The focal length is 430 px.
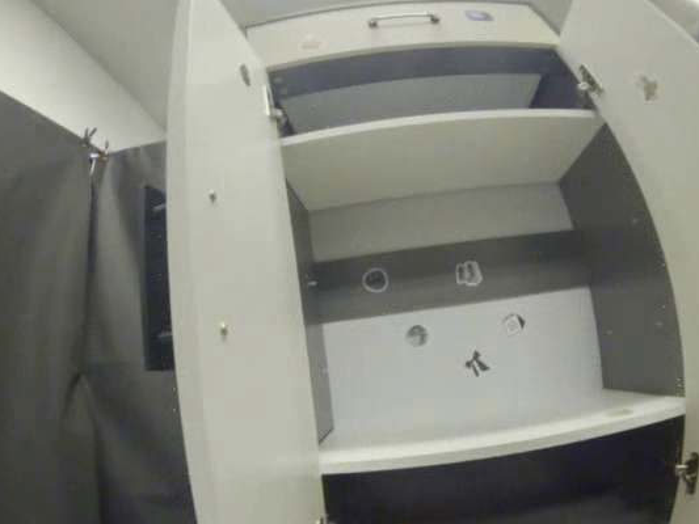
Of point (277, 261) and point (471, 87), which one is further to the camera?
point (471, 87)

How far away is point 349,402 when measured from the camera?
634 millimetres

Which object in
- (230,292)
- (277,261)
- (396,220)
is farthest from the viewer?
(396,220)

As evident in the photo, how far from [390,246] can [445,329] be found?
178 mm

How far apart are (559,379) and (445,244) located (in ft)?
1.030

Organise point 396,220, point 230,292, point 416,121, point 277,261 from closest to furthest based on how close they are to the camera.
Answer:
point 230,292
point 277,261
point 416,121
point 396,220

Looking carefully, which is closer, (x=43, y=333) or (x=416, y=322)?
(x=416, y=322)

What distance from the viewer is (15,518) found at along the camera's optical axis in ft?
1.762

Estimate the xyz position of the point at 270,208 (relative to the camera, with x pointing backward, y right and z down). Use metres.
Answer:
(-0.442, -0.082, -0.066)

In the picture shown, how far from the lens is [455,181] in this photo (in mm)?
706

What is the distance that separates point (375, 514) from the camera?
56.0cm

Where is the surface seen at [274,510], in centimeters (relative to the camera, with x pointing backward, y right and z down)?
(-25.3, -4.8, 20.5)

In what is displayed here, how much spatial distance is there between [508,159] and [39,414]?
3.846 ft

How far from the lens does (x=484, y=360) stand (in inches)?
24.64

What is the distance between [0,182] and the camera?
901 mm

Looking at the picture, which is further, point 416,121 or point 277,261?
point 416,121

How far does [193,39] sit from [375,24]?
1.476 ft

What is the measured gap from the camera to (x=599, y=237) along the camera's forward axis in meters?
0.593

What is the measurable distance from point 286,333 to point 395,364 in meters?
0.298

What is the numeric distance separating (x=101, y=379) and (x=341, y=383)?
71.2cm

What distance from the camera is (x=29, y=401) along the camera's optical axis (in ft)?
2.409

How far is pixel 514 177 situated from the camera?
695 mm

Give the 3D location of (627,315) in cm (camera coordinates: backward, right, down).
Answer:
(-52.2, 41.9, 6.4)
